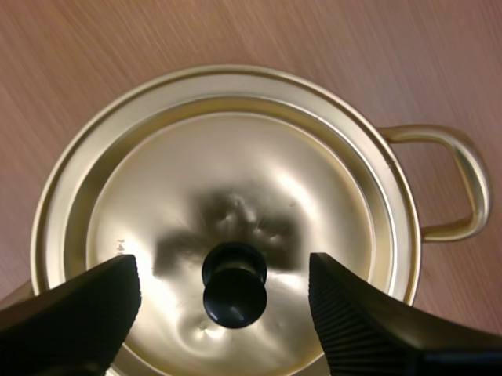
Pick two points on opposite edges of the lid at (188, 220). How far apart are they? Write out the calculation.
Physical size ~ 16.7 cm
Edges: (35, 220), (416, 220)
Apparent size = 416 - 35 = 381 px
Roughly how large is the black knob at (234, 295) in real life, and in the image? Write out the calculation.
Physical size ~ 3.4 cm
Edges: (234, 243), (234, 327)
Apparent size = 327 - 243 = 84 px
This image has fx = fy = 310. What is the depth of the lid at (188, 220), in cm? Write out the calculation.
Depth = focal length * physical size / apparent size = 310 * 16.7 / 381 = 13.6 cm
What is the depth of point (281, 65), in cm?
18.8
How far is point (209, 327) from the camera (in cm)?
13.9
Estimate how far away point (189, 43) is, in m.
0.18
